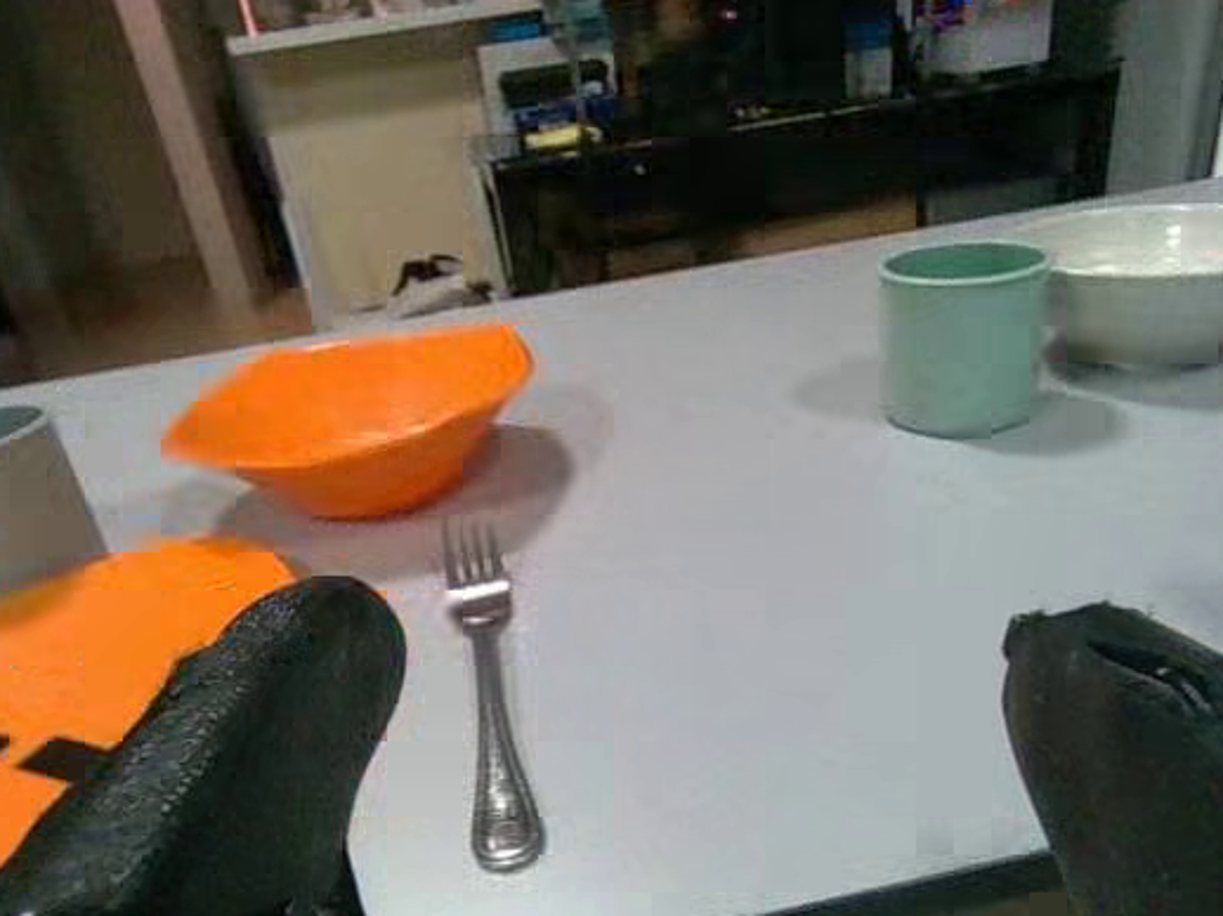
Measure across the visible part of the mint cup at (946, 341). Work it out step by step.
True span ~ 7.3 cm
Edge pixels: (884, 341), (1042, 341)
Apparent span = 1042 - 884 = 158 px
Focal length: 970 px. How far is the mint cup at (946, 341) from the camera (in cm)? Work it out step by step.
Distance from the camera = focal length * true span / apparent span = 970 * 7.3 / 158 = 44.8 cm
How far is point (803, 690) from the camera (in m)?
0.32
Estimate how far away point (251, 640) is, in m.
0.08
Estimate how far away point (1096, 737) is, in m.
0.08
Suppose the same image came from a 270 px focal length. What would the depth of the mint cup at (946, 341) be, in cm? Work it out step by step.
Distance from the camera = focal length * true span / apparent span = 270 * 7.3 / 158 = 12.5 cm
